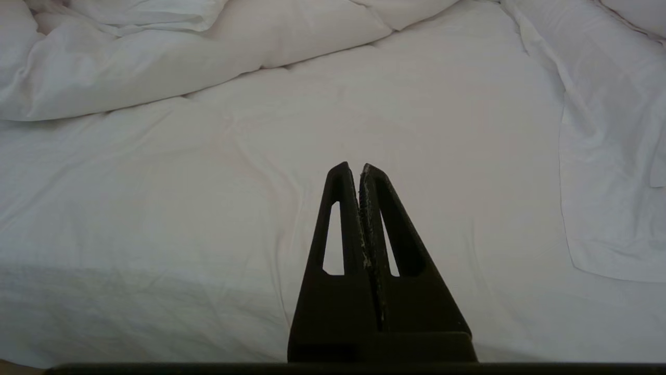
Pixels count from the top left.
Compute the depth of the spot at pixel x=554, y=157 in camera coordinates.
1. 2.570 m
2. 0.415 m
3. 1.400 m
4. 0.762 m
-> 2.
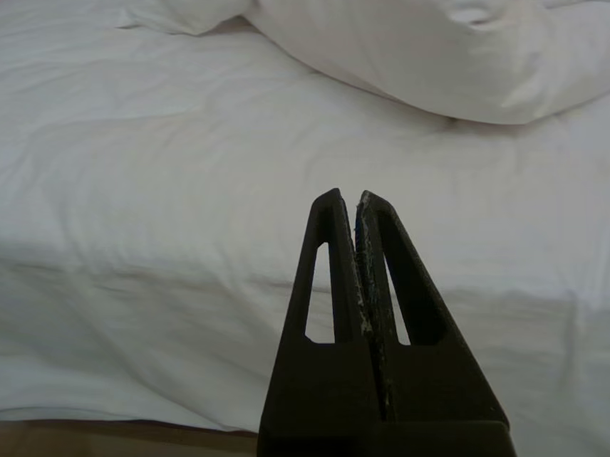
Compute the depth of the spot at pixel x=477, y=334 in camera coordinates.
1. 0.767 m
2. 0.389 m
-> 2.
